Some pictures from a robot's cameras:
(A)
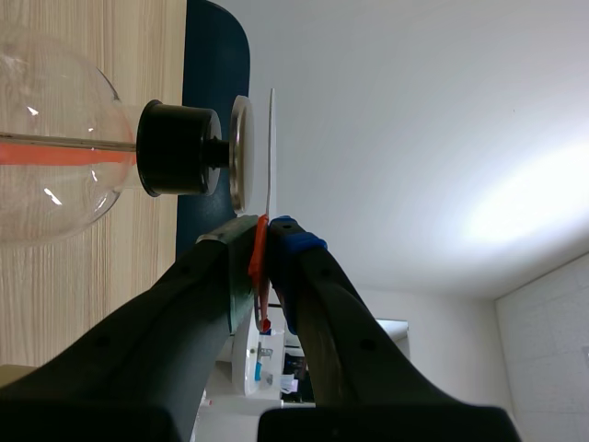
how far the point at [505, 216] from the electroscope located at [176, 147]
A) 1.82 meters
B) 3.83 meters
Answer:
A
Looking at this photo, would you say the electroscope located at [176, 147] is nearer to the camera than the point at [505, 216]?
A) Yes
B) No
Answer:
A
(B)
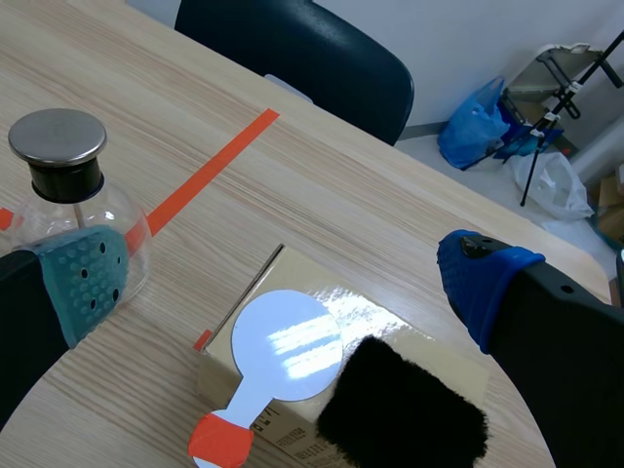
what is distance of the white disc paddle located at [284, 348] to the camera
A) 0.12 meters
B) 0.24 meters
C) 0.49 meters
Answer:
B
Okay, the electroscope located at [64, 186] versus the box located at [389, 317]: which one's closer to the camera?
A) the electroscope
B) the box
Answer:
A
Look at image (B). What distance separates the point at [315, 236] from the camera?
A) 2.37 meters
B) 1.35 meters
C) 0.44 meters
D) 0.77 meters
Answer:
C
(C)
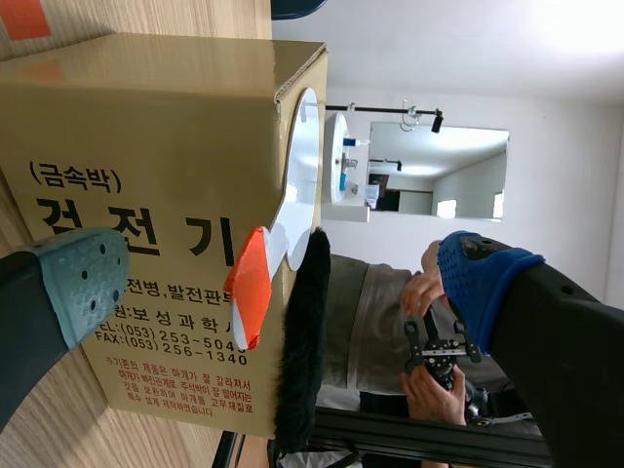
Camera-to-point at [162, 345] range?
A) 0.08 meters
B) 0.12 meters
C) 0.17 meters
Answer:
C
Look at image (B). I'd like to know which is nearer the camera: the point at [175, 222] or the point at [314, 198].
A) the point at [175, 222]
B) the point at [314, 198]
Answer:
A
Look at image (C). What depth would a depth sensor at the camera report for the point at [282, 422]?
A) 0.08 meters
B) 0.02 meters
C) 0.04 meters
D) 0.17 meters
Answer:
D
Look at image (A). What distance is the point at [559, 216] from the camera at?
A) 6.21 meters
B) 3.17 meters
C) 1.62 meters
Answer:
C
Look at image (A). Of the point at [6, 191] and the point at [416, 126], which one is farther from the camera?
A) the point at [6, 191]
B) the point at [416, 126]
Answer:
B
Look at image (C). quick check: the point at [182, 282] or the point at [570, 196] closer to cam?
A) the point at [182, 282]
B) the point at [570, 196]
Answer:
A
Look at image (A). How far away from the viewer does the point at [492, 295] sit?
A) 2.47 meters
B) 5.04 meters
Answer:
A
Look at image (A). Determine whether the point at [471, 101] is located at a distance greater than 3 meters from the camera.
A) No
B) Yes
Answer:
A
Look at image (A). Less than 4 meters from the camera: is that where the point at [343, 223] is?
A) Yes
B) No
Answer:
A
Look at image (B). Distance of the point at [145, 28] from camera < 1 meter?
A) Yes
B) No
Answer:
A
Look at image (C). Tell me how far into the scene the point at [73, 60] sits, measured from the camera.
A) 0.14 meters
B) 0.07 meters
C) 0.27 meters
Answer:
A
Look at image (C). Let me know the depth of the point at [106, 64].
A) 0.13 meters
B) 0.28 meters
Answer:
A
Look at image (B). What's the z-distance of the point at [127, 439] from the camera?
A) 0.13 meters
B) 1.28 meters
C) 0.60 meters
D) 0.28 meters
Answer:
D
